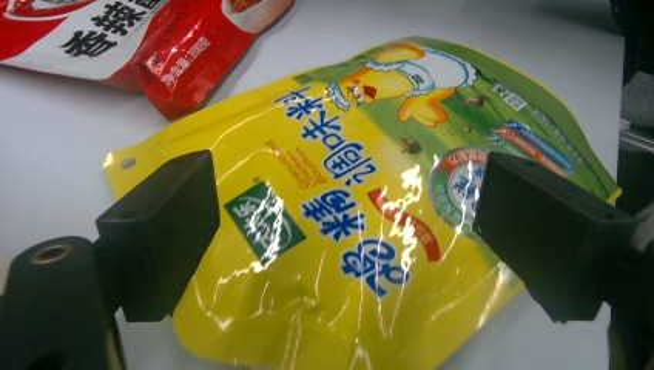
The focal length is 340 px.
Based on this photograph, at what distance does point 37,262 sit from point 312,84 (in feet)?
0.444

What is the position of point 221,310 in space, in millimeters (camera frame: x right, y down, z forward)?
(-35, 41, 110)

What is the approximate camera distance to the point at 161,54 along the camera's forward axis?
0.172m

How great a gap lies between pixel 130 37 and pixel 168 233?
197mm

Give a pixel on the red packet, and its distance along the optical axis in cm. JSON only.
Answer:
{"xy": [156, 47], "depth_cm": 17.4}

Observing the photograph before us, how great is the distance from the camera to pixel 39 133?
16.7cm

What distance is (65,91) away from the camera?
0.605 feet

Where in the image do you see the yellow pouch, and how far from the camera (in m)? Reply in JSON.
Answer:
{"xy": [363, 232], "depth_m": 0.131}

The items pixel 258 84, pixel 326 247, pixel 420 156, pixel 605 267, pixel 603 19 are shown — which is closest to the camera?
pixel 605 267

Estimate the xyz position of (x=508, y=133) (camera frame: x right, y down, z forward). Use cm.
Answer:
(8.3, -2.4, 15.3)

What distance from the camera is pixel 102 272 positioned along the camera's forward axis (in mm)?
64

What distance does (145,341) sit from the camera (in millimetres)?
118

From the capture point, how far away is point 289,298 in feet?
0.370

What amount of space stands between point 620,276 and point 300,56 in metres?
0.192

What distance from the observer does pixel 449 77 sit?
17.2 cm

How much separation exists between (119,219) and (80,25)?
8.87 inches

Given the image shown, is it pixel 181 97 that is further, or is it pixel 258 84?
pixel 258 84

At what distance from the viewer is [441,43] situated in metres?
0.198

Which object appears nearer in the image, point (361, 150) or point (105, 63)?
point (361, 150)
